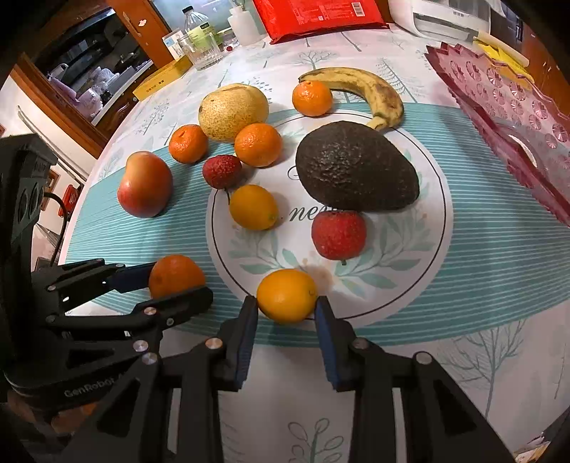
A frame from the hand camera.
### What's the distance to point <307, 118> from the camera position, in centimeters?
I'd say 19.7 cm.

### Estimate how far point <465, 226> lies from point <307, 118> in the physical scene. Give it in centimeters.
Straight line: 17.9 cm.

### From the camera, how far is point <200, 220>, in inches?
Its depth is about 7.2 in.

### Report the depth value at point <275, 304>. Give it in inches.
Depth: 4.3 in.

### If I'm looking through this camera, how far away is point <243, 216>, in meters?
I'd estimate 0.144 m.

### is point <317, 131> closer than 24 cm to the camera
yes

